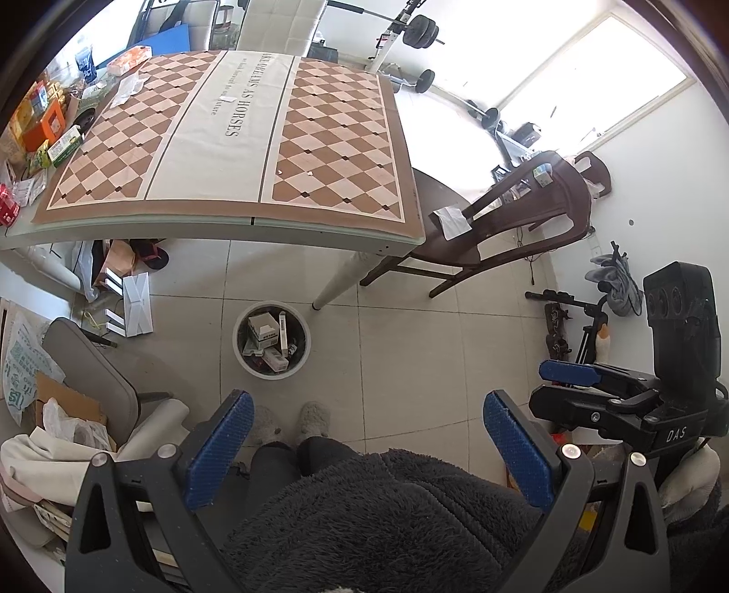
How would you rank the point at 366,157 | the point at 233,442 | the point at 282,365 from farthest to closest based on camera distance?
the point at 282,365 > the point at 366,157 > the point at 233,442

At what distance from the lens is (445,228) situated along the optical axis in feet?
3.46

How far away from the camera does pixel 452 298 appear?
59.36 inches

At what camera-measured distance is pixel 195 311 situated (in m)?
0.99

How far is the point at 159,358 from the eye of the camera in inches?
34.61

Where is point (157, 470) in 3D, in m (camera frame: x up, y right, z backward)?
(-0.050, -0.065, -0.057)

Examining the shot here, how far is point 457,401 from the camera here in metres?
1.34

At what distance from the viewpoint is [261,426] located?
38.27 inches

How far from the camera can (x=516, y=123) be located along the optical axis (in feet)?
7.86

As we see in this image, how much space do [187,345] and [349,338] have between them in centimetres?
69.4

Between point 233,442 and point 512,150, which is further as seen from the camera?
point 512,150

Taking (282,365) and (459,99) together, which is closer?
(282,365)

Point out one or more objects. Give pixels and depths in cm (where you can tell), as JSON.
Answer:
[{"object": "small white scraps", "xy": [309, 173], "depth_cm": 48.7}, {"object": "checkered tablecloth", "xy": [237, 132], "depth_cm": 44.6}, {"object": "round white trash bin", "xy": [271, 339], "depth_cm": 87.5}, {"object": "window", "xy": [592, 77]}]

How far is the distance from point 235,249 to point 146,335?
54.6 centimetres

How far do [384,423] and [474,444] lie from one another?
571mm

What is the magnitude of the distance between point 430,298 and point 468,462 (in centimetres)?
91.2

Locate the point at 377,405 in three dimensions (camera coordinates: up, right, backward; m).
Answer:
(-0.420, 0.044, -1.181)

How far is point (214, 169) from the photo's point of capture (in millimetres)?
409
